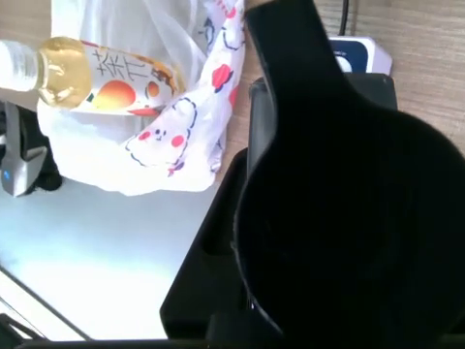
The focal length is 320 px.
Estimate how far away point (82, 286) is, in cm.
168.0
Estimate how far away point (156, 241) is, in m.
1.41
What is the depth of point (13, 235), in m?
2.02
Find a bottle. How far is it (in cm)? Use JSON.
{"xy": [90, 78], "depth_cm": 30.0}
